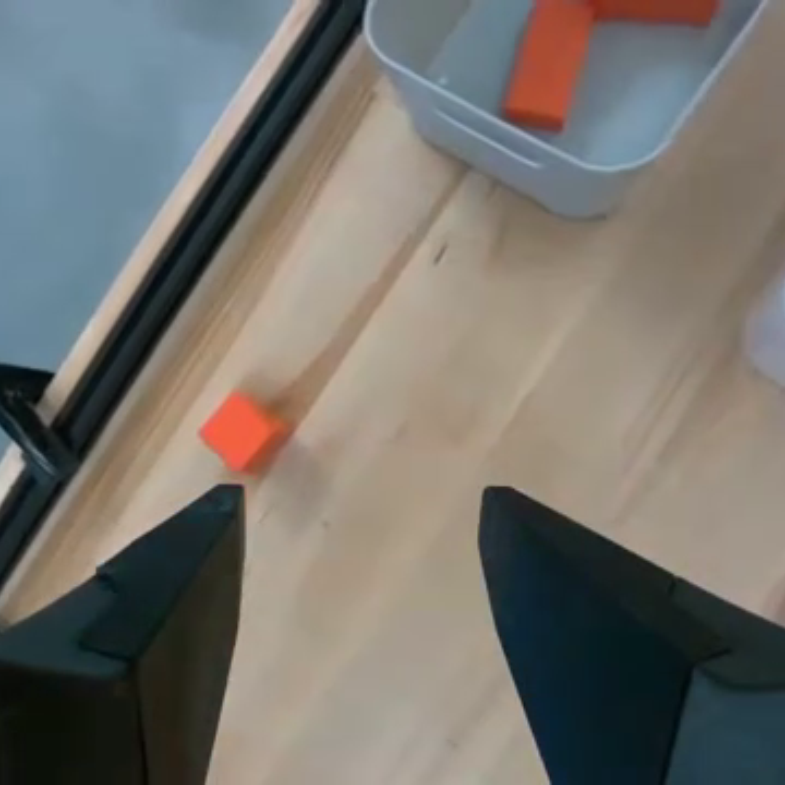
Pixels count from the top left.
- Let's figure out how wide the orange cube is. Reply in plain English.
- Something like 3.7 cm.
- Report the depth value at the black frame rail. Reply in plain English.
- Roughly 39.3 cm.
